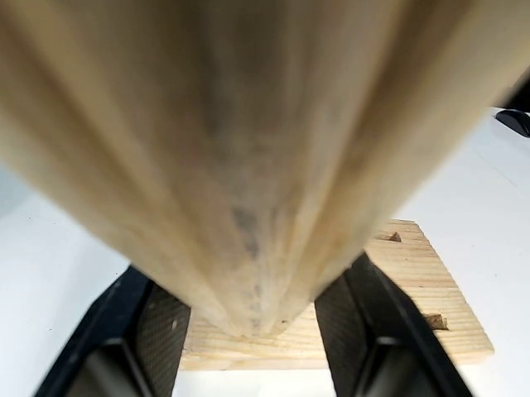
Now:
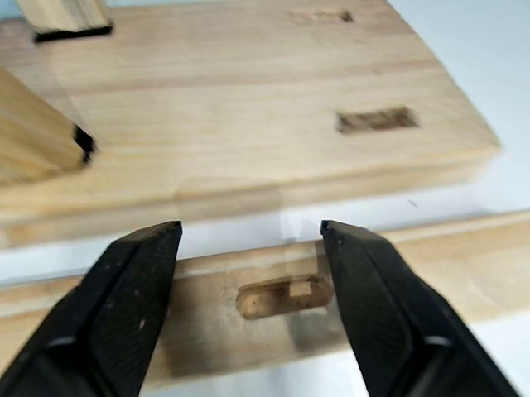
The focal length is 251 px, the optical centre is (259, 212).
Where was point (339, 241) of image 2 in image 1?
on the gripper
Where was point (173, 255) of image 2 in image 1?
on the gripper
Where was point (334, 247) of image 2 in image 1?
on the gripper
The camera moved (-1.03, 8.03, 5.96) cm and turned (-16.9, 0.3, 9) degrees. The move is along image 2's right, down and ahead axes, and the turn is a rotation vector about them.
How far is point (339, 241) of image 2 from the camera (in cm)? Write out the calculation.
Same point in image 1: it moves with the camera, so can't triangulate
Estimated depth ≈ 8.0 cm
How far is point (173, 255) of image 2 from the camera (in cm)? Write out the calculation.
Same point in image 1: it moves with the camera, so can't triangulate
Estimated depth ≈ 8.7 cm
